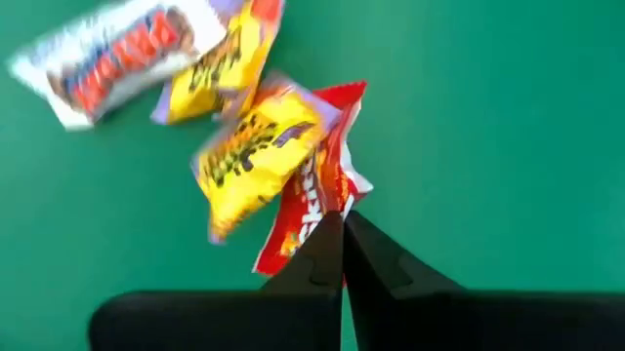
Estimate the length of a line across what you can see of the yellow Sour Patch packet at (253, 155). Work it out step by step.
True size: about 6.6 cm
Opposite edges: (210, 202), (312, 93)
Size in pixels = sqrt((312 - 210)^2 + (202 - 93)^2) = 149 px
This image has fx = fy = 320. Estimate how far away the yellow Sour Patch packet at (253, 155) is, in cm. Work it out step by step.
Depth = focal length * true size / size in pixels = 320 * 6.6 / 149 = 14.2 cm
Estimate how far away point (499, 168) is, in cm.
19.4
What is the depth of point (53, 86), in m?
0.158
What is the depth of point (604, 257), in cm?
20.3
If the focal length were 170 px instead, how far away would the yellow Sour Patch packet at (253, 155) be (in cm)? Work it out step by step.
Depth = focal length * true size / size in pixels = 170 * 6.6 / 149 = 7.5 cm
